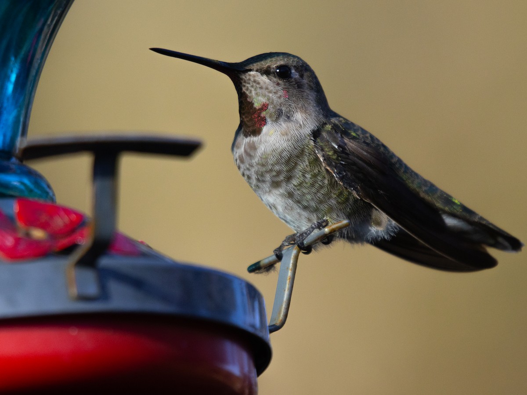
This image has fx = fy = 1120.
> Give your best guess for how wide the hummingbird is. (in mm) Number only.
35
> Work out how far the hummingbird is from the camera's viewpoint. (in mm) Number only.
246
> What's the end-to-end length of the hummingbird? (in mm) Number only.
92
